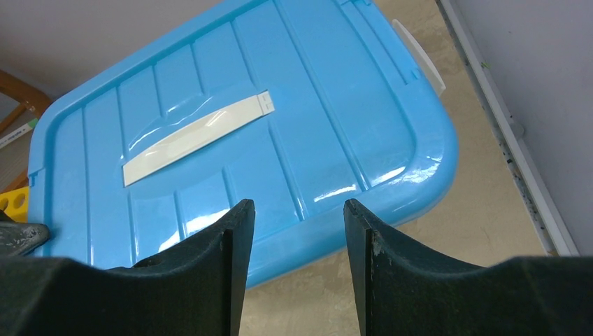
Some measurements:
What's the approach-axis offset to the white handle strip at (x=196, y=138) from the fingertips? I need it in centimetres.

Approximately 8.0 cm.

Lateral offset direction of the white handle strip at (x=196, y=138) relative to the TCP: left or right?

left

